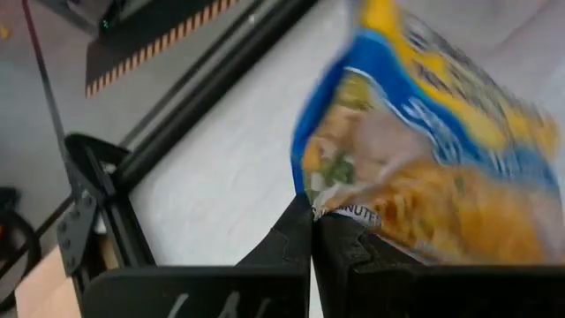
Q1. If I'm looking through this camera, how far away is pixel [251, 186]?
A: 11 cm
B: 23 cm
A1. B

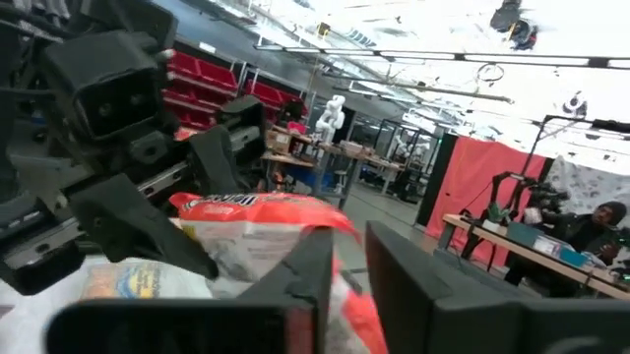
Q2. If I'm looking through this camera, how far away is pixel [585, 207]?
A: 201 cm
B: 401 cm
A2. B

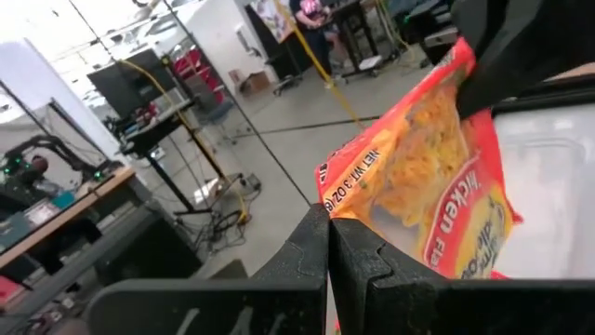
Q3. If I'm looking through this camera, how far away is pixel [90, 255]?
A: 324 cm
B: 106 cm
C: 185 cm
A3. C

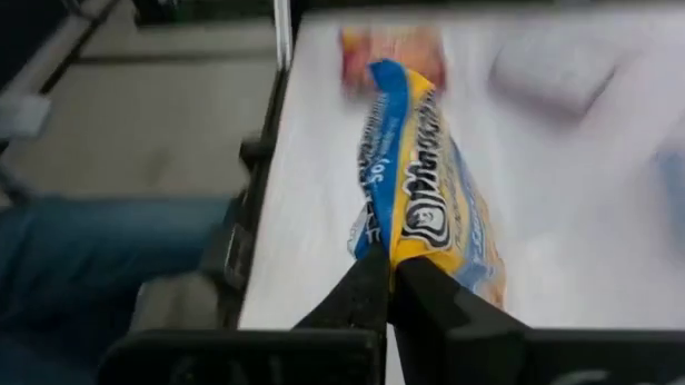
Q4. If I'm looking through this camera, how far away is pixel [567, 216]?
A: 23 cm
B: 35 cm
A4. B

